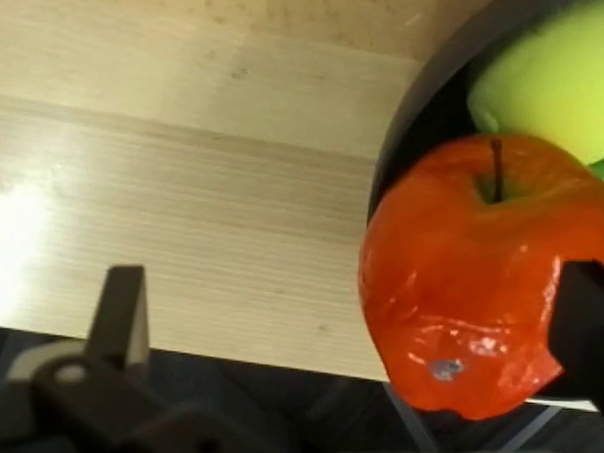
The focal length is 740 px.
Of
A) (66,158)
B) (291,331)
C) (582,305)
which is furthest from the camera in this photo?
(291,331)

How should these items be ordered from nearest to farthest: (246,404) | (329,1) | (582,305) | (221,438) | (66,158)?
(221,438), (582,305), (329,1), (66,158), (246,404)

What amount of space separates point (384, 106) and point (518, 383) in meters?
0.128

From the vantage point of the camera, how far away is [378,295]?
21.9cm

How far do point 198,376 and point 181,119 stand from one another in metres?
1.340

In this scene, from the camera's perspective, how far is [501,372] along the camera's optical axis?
20.8 cm

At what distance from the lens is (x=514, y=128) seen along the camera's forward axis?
0.247m

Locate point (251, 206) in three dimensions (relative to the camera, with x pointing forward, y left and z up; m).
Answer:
(0.320, 0.022, 0.009)

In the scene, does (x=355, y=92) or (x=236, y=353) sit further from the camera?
(x=236, y=353)

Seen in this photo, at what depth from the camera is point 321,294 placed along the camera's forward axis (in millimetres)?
348

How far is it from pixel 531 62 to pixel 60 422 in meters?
0.189

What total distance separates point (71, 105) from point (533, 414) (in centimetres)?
155.4

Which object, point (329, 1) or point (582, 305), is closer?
point (582, 305)

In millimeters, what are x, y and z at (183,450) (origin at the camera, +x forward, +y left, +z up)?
(84, 14, -26)

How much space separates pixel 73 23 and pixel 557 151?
17.4cm

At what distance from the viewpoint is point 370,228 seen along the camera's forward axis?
23.1cm

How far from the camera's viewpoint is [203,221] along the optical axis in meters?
0.322

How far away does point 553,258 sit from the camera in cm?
19.9

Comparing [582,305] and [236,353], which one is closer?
[582,305]

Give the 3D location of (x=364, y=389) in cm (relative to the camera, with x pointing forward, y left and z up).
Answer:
(162.3, -13.6, -36.0)

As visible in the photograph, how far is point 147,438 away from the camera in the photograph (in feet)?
0.286

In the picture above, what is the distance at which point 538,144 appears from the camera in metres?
0.228

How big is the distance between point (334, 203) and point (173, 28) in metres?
0.099
